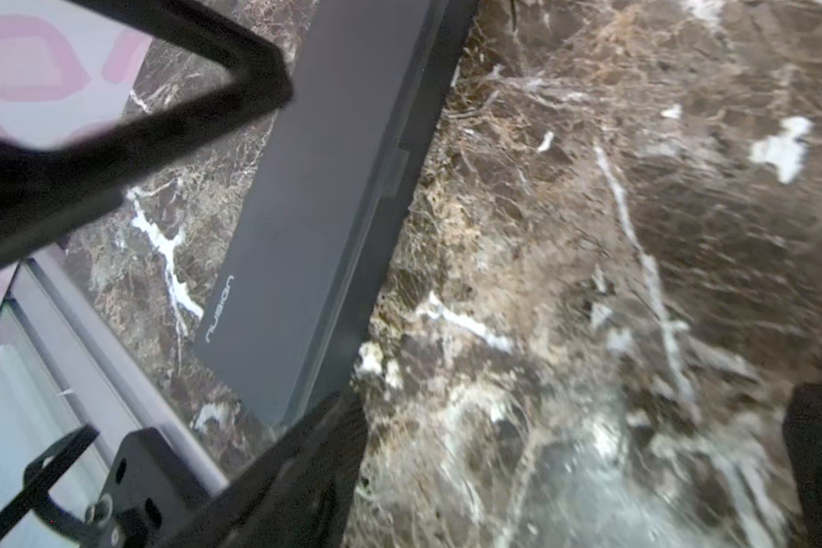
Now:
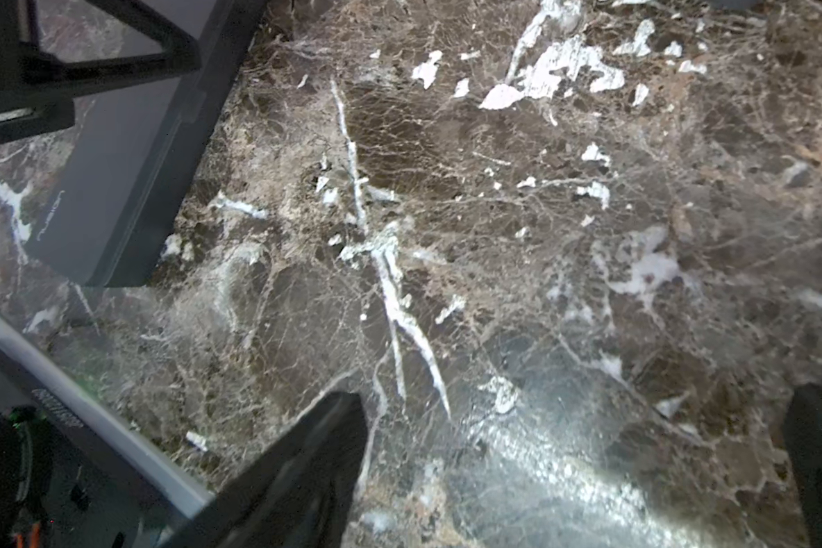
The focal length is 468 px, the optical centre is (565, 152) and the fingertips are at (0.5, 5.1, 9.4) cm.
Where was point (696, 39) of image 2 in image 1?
out of view
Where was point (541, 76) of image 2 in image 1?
out of view
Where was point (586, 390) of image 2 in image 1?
out of view
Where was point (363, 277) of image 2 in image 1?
[702, 500]
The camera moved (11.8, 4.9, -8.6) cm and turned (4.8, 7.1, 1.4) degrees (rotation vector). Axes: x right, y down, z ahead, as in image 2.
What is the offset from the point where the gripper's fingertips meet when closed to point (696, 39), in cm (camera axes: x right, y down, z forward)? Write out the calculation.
In image 1: out of view, so can't triangulate
Depth ≈ 19.3 cm
Right of the camera ≈ 5.4 cm
Down from the camera ≈ -4.3 cm
Offset = (right, down, depth) − fingertips = (5.4, -4.3, 19.3) − (0.5, 5.1, 9.4) = (4.9, -9.4, 9.9) cm
Between the fingers? no
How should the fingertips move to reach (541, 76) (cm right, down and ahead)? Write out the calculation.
In image 1: out of view, so can't triangulate
Depth ≈ 21.2 cm
Right of the camera ≈ -1.1 cm
Down from the camera ≈ -3.2 cm
Offset = (right, down, depth) − fingertips = (-1.1, -3.2, 21.2) − (0.5, 5.1, 9.4) = (-1.6, -8.3, 11.8) cm
Between the fingers? no
